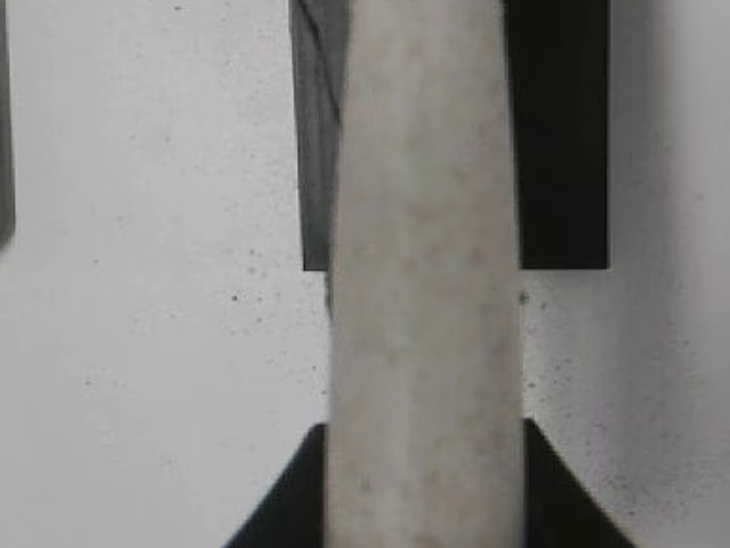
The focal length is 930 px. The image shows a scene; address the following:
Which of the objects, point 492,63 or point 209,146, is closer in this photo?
point 492,63

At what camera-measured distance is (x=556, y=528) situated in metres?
0.088

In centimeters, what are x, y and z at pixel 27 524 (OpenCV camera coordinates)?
(-9.5, 7.1, 27.0)

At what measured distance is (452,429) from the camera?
83 mm

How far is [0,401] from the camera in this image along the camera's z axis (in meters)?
0.266

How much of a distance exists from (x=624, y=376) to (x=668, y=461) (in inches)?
1.03

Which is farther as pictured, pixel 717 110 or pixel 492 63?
pixel 717 110

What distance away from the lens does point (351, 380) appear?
86mm

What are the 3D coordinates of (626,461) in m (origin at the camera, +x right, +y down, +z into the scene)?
(0.070, 0.050, 0.245)

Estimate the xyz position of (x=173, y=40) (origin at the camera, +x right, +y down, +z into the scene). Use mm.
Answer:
(-49, -60, 248)

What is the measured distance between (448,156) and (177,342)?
18.5 centimetres

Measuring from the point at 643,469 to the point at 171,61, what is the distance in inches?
6.48

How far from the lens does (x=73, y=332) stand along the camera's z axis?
26.1 centimetres

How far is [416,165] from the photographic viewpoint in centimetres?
8.5

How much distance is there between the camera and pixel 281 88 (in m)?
0.245

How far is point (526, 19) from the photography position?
228 millimetres

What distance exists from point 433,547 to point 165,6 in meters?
0.198

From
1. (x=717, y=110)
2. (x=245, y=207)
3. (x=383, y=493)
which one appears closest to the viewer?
(x=383, y=493)

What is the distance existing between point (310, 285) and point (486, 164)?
16.7 cm

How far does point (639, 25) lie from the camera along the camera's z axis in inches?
9.09

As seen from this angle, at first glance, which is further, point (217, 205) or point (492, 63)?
point (217, 205)

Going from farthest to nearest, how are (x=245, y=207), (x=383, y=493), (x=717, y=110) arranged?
(x=245, y=207)
(x=717, y=110)
(x=383, y=493)
